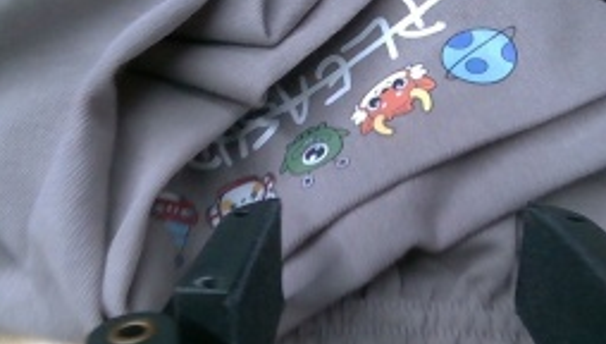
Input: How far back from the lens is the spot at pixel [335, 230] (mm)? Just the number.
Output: 129
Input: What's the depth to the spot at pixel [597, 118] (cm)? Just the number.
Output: 12.9
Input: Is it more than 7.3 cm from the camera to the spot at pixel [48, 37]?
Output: Yes.
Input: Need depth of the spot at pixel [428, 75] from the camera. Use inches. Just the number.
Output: 6.0
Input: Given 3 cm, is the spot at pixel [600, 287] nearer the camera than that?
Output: No.
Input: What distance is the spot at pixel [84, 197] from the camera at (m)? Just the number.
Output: 0.141
